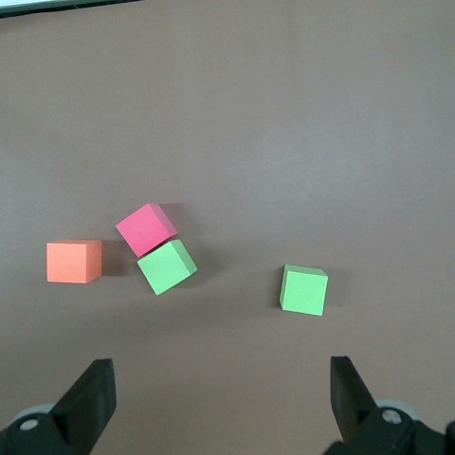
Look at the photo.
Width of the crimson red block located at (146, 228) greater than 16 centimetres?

No.

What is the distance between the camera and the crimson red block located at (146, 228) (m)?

0.539 metres.

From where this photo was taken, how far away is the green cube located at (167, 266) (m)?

0.538 metres.

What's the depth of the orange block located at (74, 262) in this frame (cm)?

54.3 centimetres.

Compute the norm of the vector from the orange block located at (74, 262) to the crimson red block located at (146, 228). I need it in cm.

12.0 centimetres.

